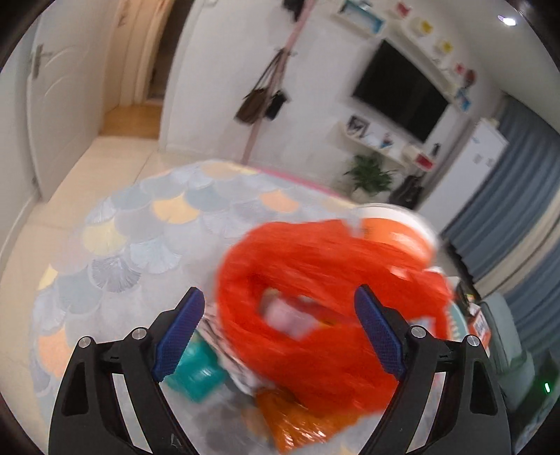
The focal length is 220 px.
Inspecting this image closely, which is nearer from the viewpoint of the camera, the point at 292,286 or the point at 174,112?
the point at 292,286

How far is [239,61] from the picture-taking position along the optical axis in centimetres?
112.4

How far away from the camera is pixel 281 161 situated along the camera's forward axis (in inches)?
71.74

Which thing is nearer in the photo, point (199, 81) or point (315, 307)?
point (315, 307)

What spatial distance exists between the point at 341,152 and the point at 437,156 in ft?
4.495

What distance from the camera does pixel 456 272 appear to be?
6.824 ft

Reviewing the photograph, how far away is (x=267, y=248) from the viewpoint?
15.4 cm

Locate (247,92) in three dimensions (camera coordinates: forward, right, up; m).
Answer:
(1.314, -0.239, 1.011)

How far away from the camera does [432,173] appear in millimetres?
2158

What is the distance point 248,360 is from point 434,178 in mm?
2968

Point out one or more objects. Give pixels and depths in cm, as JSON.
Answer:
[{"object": "red plastic bag", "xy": [315, 297], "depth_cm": 14.4}]

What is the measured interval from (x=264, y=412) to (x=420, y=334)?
0.135m

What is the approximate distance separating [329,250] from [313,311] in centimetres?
4.6

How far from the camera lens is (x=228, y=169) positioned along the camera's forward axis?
0.324m

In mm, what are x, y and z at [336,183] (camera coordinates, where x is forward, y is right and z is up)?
(2085, 568, 489)

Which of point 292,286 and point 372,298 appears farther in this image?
point 292,286

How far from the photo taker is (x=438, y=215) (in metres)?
2.132

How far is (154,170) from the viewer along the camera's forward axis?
1.347 metres
